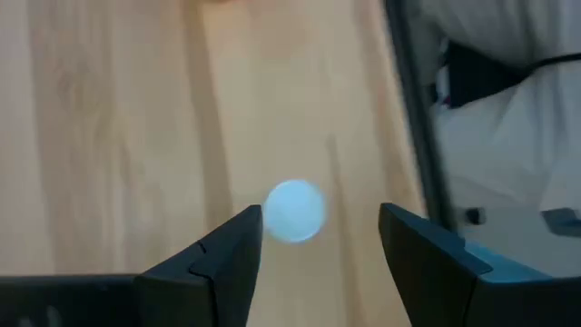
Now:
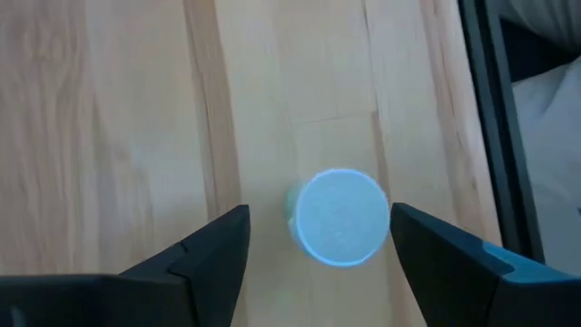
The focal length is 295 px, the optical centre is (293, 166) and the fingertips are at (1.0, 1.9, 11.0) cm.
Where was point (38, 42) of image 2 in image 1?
[80, 94]
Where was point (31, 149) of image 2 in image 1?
[75, 171]
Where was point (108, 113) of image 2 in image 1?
[131, 143]
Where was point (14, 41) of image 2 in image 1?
[62, 94]
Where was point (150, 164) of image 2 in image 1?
[161, 178]
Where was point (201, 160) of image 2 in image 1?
[201, 176]
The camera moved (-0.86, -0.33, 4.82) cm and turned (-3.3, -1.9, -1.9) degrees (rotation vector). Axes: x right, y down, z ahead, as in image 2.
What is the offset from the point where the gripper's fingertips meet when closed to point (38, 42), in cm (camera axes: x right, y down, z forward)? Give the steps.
In image 1: (80, 94)
Lens distortion: small
Without the rotation = (80, 94) rotated by (3.3, 1.9, 1.9) degrees = (94, 71)
Shift in x = 94 - 38 = 56 px
Pixels from centre = 94 - 293 = -199 px
Depth = (focal length * move right - pixels from centre * move ahead) / shift = (295 * (-0.86) - (-199) * 4.82) / 56 = (-253.7 - (-959.18)) / 56 = 705.48 / 56 = 12.6 cm
Right of the camera ~ -11.0 cm
Down from the camera ~ -5.4 cm
Offset = (right, down, depth) - fingertips = (-11.0, -5.4, 12.6) - (1.0, 1.9, 11.0) = (-12.0, -7.3, 1.6) cm
If I closed now, would that point be between the fingertips? no
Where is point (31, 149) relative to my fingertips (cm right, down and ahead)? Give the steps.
In image 1: (75, 171)
Lens distortion: small
Without the rotation = (75, 171) rotated by (3.3, 1.9, 1.9) degrees = (90, 147)
Shift in x = 90 - 31 = 59 px
Pixels from centre = 90 - 293 = -203 px
Depth = (focal length * move right - pixels from centre * move ahead) / shift = (295 * (-0.86) - (-203) * 4.82) / 59 = (-253.7 - (-978.46)) / 59 = 724.76 / 59 = 12.3 cm
Right of the camera ~ -11.1 cm
Down from the camera ~ -0.7 cm
Offset = (right, down, depth) - fingertips = (-11.1, -0.7, 12.3) - (1.0, 1.9, 11.0) = (-12.1, -2.6, 1.3) cm
If I closed now, would that point be between the fingertips? no
